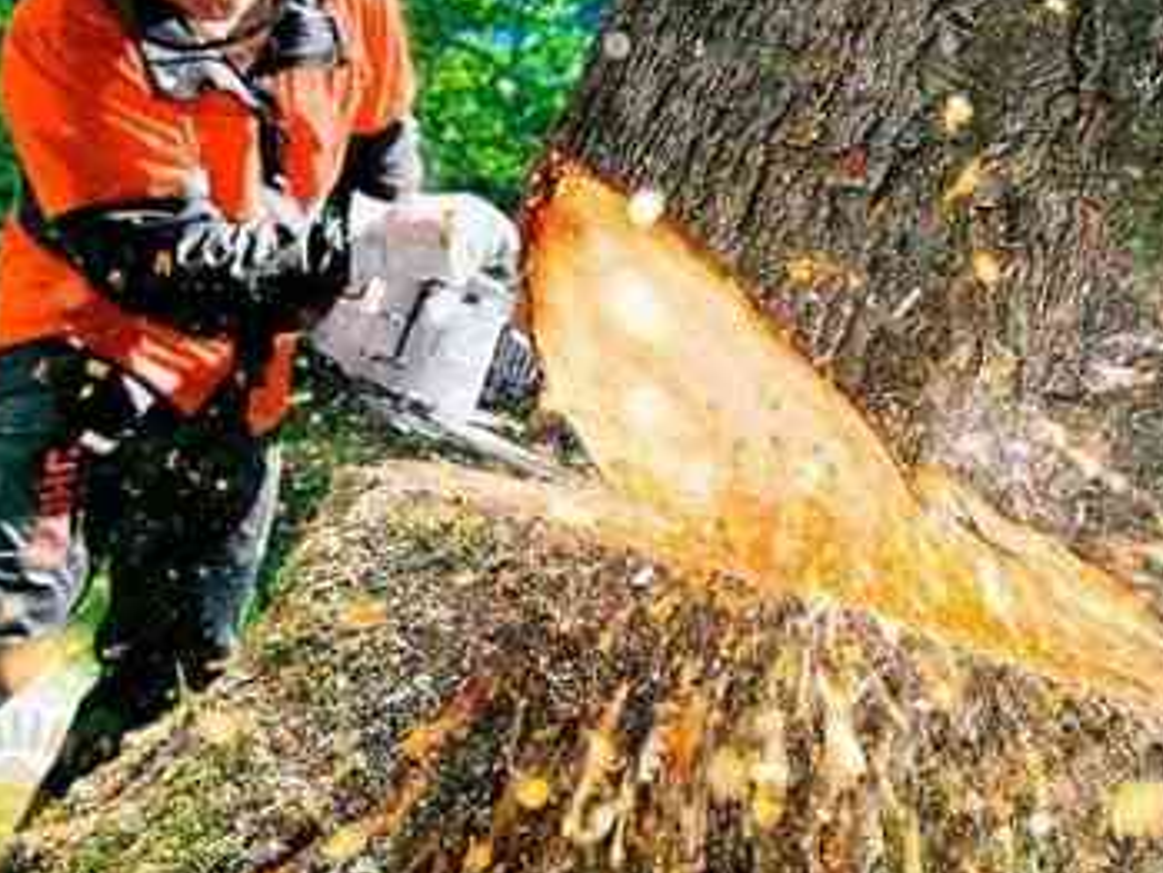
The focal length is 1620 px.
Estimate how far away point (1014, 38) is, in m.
1.357
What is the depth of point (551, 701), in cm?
134.3
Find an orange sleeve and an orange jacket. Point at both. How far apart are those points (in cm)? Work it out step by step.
Orange sleeve: pixel (88, 121), depth ≈ 187.0 cm
Orange jacket: pixel (174, 158), depth ≈ 191.5 cm
Difference across the image ≈ 9.5 cm
Depth difference = 191.5 - 187.0 = 4.5 cm
Straight-line distance = √(difference across the image² + depth difference²) = √(9.5² + 4.5²) = 10.5 cm
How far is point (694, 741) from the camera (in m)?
1.319
